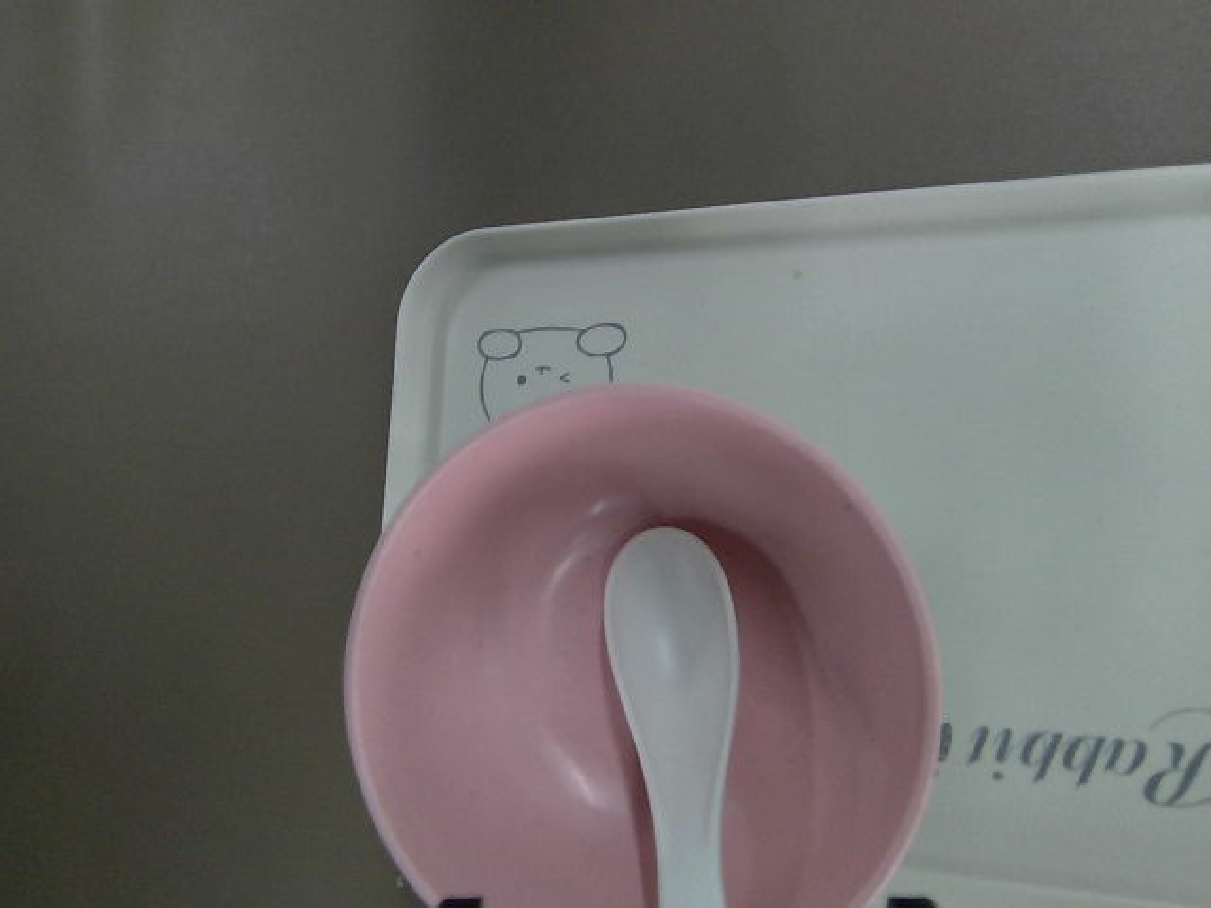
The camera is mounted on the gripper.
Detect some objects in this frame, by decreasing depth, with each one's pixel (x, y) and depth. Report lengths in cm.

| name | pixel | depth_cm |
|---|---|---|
| white tray | [1018, 375] | 27.6 |
| white spoon | [672, 638] | 25.8 |

